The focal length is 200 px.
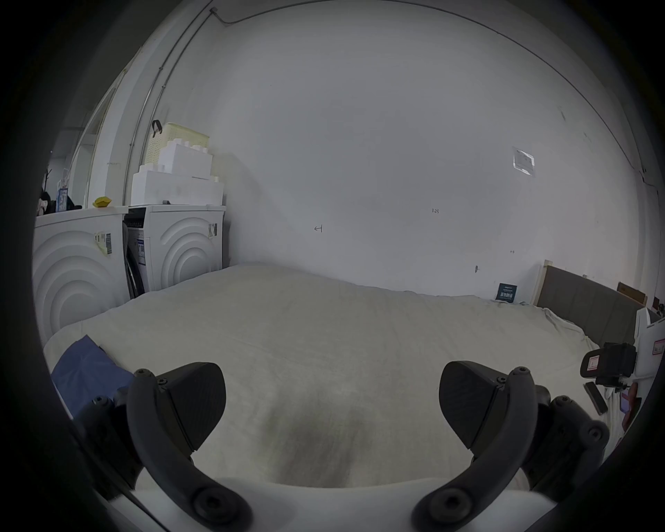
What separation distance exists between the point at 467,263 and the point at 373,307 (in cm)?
71.4

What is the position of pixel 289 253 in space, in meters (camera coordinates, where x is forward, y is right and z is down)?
(1.176, -0.263, -0.080)

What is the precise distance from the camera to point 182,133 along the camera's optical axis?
0.750m

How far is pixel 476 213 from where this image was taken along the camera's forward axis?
0.931 metres

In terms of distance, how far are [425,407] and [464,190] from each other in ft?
3.644

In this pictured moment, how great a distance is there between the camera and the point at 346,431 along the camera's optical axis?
24.4 cm

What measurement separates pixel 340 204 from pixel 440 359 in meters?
0.901

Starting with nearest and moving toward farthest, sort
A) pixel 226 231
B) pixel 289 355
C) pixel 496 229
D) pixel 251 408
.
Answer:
pixel 251 408 < pixel 289 355 < pixel 496 229 < pixel 226 231

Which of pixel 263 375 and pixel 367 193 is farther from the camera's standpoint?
pixel 367 193

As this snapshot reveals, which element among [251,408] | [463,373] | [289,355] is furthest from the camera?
[289,355]

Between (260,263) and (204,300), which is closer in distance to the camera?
(204,300)

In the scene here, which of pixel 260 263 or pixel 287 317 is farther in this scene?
pixel 260 263

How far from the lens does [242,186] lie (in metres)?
1.143

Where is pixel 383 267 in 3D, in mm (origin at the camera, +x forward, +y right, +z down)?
(1086, 285, 6)

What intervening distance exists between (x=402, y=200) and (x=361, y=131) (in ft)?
1.519

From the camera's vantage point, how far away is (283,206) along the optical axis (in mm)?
1126

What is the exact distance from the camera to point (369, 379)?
1.207 feet

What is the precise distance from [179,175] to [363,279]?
3.781ft

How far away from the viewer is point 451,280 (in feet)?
3.382

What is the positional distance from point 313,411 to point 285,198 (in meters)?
1.094

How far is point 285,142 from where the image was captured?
1.034m

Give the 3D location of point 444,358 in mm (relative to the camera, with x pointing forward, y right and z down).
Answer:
(438, 301, 249)

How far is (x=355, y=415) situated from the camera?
278 millimetres
